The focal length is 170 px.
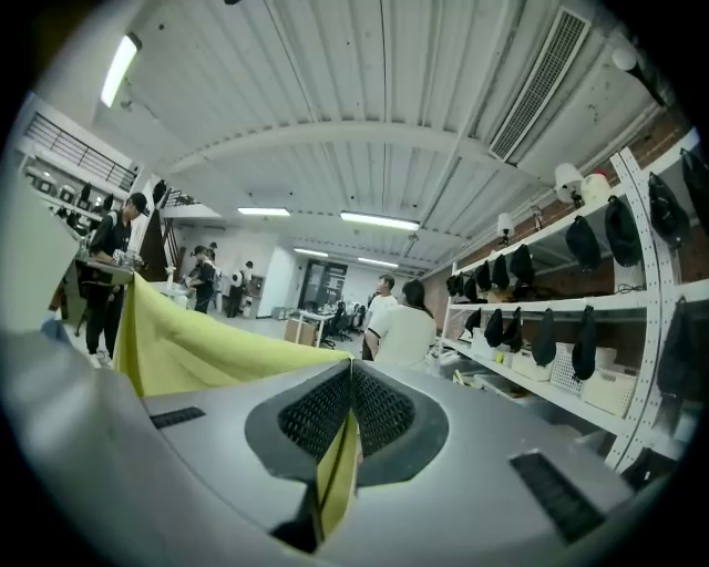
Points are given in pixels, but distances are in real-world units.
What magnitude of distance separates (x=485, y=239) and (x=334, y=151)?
2.43 metres

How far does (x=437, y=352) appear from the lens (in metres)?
1.74

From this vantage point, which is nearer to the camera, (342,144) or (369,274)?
(342,144)

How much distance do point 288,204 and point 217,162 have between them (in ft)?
5.08

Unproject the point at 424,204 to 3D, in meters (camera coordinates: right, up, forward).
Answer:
(1.074, 1.162, 2.297)

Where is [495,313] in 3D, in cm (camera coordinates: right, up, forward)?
(101.8, -23.7, 98.1)

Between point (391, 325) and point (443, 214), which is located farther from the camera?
point (443, 214)

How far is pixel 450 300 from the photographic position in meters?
1.93

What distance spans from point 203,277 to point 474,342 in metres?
3.52

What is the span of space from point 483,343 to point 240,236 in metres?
6.37

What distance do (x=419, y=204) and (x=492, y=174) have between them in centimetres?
111.3

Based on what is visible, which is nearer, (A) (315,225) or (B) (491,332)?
(B) (491,332)

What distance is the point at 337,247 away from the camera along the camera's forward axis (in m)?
5.15

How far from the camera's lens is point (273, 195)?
9.414 feet

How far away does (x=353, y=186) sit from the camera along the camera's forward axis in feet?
7.52

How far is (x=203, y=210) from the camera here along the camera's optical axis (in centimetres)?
395.4

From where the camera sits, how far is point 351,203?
274.1 cm

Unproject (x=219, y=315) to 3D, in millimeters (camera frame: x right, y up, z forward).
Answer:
(-3533, -901, 3692)

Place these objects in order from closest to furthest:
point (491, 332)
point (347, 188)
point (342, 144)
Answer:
point (491, 332) < point (342, 144) < point (347, 188)

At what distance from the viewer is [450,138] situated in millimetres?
1093

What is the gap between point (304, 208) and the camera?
325.2 centimetres

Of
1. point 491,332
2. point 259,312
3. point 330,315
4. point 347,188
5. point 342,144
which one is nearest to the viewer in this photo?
point 491,332

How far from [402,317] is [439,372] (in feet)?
3.01
